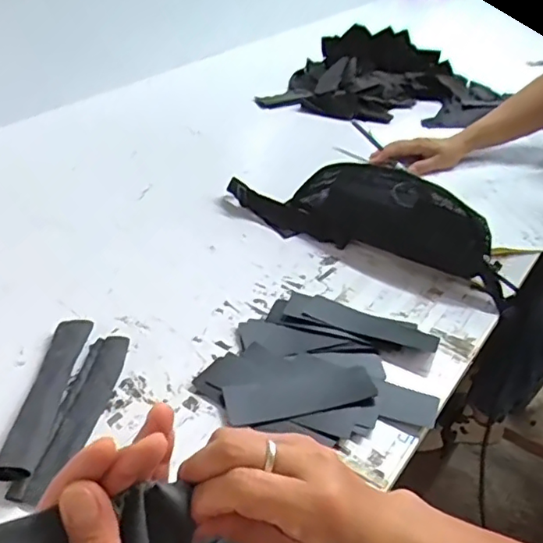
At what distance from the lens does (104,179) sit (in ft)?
2.812

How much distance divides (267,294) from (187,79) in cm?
86.7

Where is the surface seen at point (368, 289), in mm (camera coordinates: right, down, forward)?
(122, 22, 725)

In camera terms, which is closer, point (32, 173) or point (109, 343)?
point (109, 343)

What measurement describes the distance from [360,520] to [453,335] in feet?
1.326

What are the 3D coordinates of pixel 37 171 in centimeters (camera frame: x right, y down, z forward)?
(-35.8, -15.3, 87.7)

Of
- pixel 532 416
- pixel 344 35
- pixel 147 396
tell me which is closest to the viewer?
pixel 147 396

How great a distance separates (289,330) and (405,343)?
127mm

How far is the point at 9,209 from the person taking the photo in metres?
0.807

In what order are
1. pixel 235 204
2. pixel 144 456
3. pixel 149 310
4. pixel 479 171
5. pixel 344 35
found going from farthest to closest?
pixel 344 35
pixel 479 171
pixel 235 204
pixel 149 310
pixel 144 456

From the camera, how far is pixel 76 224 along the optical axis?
2.548ft

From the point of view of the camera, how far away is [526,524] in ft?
4.516

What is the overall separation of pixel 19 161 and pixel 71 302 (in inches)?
13.76

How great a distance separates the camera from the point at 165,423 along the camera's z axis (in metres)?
0.286

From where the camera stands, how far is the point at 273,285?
0.715 meters

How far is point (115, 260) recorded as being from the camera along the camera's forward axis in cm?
71.4

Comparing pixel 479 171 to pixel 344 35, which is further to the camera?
pixel 344 35

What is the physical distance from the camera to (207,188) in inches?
34.66

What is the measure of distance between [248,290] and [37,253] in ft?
0.904

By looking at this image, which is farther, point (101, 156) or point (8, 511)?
point (101, 156)

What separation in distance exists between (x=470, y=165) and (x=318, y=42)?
1.765 ft

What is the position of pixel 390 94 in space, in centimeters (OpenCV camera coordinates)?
(25.4, -37.9, 122.9)

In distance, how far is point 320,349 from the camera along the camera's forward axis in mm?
612
